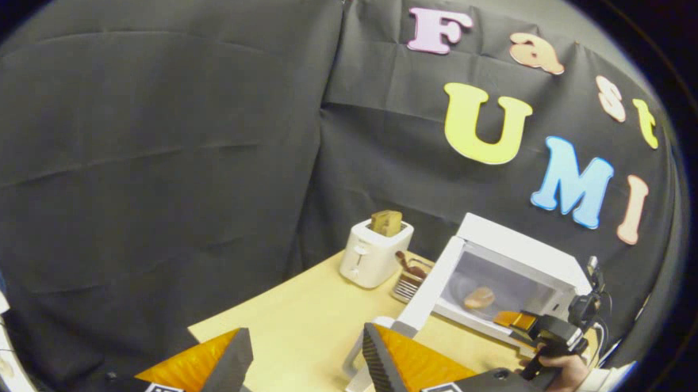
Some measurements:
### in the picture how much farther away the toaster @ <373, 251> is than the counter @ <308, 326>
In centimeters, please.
16.2 centimetres

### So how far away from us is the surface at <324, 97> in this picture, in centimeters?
108.3 centimetres

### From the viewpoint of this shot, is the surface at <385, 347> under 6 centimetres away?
Nope

